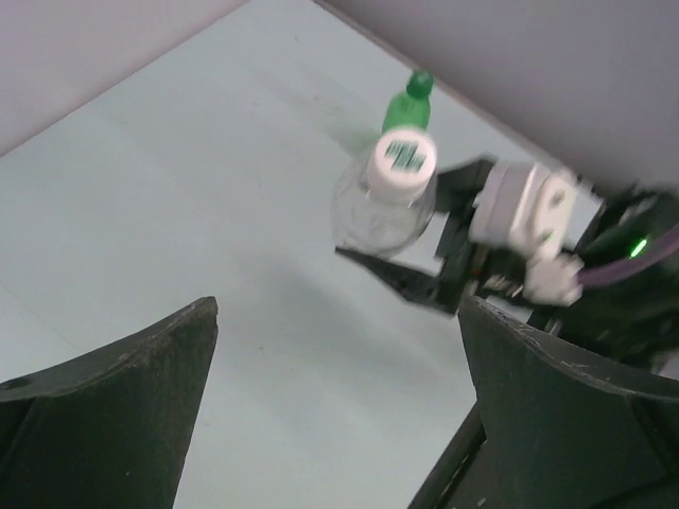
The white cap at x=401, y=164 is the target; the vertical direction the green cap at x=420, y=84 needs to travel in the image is down.
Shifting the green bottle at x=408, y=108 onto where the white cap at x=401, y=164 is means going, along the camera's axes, 5.9 centimeters left, 15.2 centimeters down and 35.0 centimeters back.
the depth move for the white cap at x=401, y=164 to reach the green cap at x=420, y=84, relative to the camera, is farther
